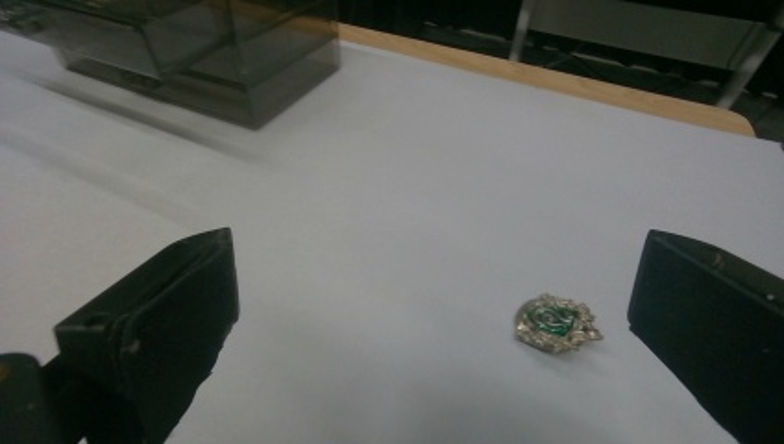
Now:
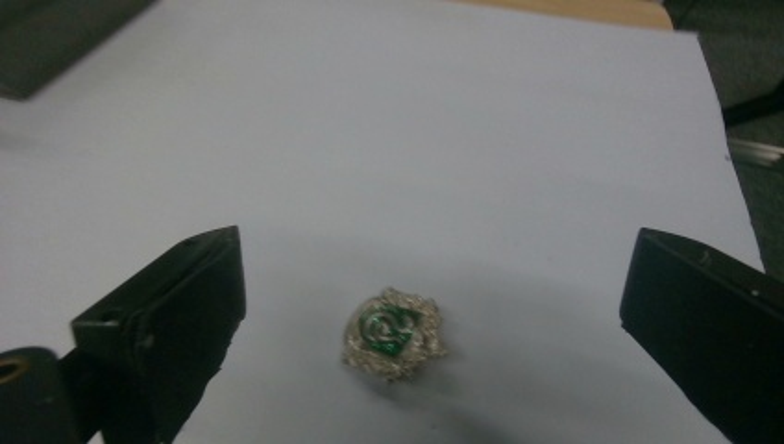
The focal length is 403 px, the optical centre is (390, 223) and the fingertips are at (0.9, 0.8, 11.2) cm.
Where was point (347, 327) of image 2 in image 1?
[517, 316]
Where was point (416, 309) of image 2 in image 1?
[572, 309]
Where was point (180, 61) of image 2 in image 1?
[361, 116]
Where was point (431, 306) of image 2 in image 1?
[584, 307]
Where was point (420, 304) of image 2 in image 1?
[575, 305]
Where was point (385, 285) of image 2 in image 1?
[542, 292]
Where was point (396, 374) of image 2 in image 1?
[564, 348]
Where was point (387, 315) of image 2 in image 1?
[550, 310]
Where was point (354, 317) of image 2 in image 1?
[521, 310]
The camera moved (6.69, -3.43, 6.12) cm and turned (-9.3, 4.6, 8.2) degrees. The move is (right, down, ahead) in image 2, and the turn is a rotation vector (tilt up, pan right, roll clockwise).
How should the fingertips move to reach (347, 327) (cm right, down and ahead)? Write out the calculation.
In image 1: (517, 316)
Lens distortion: small
Without the rotation = (517, 316) rotated by (9.3, -4.6, -8.2) degrees = (487, 232)
Disparity in x = 487 - 347 = 140 px
Pixels from centre = 487 - 390 = 97 px
Depth = (focal length × move right - pixels from centre × move ahead) / disparity = (403 × 6.69 - 97 × 6.12) / 140 = (2696.07 - 593.64) / 140 = 2102.43 / 140 = 15.0 cm
Right of the camera = (x - centre x) × depth / focal length = (347 - 390) × 15.0 / 403 = -1.6 cm
Down from the camera = (y - centre y) × depth / focal length = (327 - 223) × 15.0 / 403 = 3.9 cm
From the fingertips = (right, down, depth) - fingertips = (-1.6, 3.9, 15.0) - (0.9, 0.8, 11.2) = (-2.5, 3.1, 3.8) cm
If I closed now, would that point be between the fingertips? no
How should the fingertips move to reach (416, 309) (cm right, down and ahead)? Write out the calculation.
In image 1: (572, 309)
Lens distortion: small
Without the rotation = (572, 309) rotated by (9.3, -4.6, -8.2) degrees = (537, 218)
Disparity in x = 537 - 416 = 121 px
Pixels from centre = 537 - 390 = 147 px
Depth = (focal length × move right - pixels from centre × move ahead) / disparity = (403 × 6.69 - 147 × 6.12) / 121 = (2696.07 - 899.64) / 121 = 1796.43 / 121 = 14.8 cm
Right of the camera = (x - centre x) × depth / focal length = (416 - 390) × 14.8 / 403 = 1.0 cm
Down from the camera = (y - centre y) × depth / focal length = (309 - 223) × 14.8 / 403 = 3.2 cm
From the fingertips = (right, down, depth) - fingertips = (1.0, 3.2, 14.8) - (0.9, 0.8, 11.2) = (0.1, 2.4, 3.6) cm
If I closed now, would that point be between the fingertips? no
